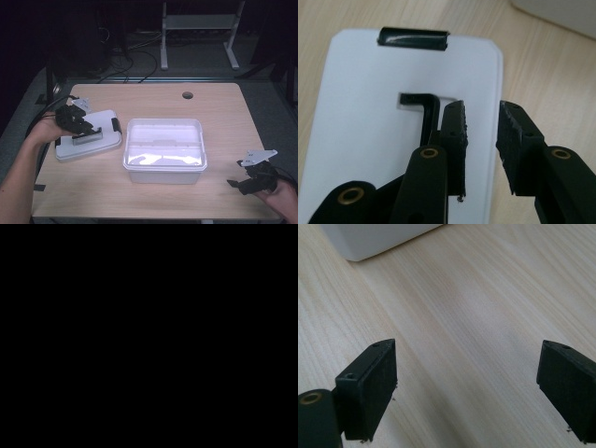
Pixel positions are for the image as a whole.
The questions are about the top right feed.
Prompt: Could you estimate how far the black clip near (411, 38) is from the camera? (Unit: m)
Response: 0.209 meters.

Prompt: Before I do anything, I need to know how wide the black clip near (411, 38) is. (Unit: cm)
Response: 1.9 centimeters.

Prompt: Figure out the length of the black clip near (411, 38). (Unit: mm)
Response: 67 millimeters.

